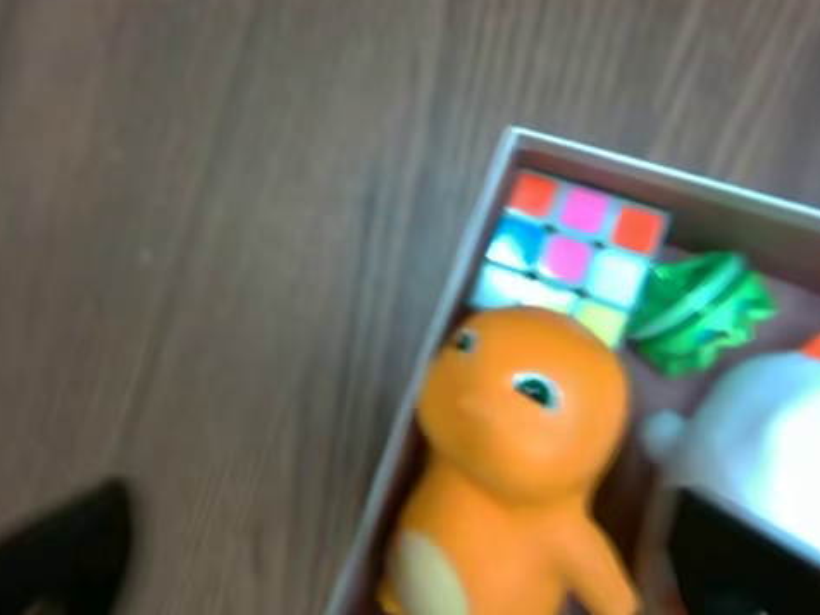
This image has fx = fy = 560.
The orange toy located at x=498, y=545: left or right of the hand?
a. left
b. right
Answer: b. right
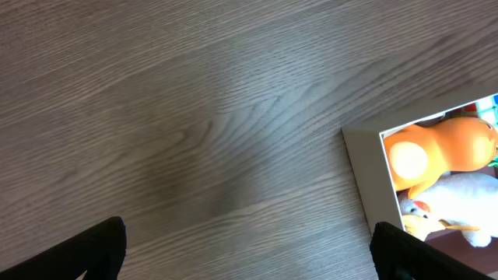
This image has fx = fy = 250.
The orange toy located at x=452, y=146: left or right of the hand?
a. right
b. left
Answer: a. right
